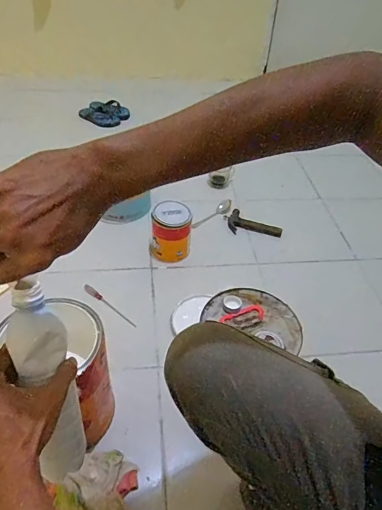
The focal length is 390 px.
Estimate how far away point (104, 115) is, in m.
1.673
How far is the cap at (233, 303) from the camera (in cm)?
69.3
